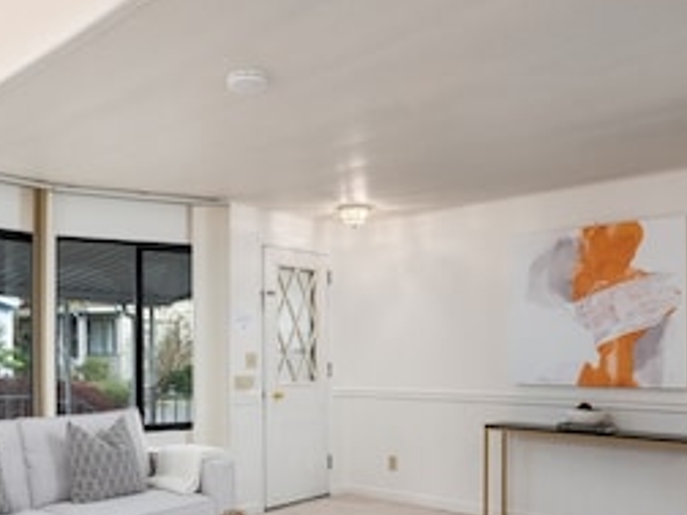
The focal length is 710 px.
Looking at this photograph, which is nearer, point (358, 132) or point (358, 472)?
point (358, 132)

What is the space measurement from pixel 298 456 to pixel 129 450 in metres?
2.30

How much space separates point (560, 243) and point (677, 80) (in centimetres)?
201

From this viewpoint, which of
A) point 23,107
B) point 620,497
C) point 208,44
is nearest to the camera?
point 208,44

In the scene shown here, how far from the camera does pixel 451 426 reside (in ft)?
19.0

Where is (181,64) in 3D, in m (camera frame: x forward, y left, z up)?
(2.90, 0.67, 0.76)

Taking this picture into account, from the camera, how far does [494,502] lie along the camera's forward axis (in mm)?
5470

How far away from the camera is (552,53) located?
3102 mm

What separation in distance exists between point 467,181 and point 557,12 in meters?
2.35

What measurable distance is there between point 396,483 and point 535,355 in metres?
1.61

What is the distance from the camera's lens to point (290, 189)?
5.19m

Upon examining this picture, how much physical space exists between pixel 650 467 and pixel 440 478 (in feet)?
4.91

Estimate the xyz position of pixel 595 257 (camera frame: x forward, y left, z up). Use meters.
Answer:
(5.29, -1.63, -0.05)

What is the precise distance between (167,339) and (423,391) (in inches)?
83.9

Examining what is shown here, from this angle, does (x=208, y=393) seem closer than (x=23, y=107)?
No

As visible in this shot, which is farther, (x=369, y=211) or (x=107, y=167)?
(x=369, y=211)

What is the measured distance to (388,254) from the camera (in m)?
6.25

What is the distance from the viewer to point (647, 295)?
201 inches

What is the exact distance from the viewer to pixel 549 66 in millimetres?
3238

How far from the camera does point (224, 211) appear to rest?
550 cm

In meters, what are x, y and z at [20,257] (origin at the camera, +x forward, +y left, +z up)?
(4.55, 2.20, 0.01)

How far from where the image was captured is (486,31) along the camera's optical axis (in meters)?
2.85

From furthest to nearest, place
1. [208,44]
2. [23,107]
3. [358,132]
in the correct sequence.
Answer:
[358,132] > [23,107] > [208,44]
